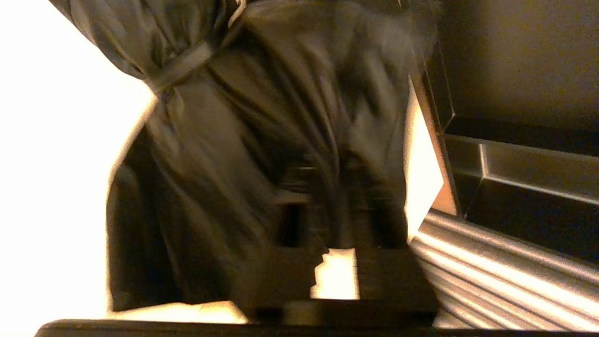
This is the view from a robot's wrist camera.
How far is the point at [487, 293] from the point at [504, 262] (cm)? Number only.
7.0
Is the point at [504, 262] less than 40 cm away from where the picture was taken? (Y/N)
N
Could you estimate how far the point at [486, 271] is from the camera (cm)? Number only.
58.8
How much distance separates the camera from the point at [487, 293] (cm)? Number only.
58.8
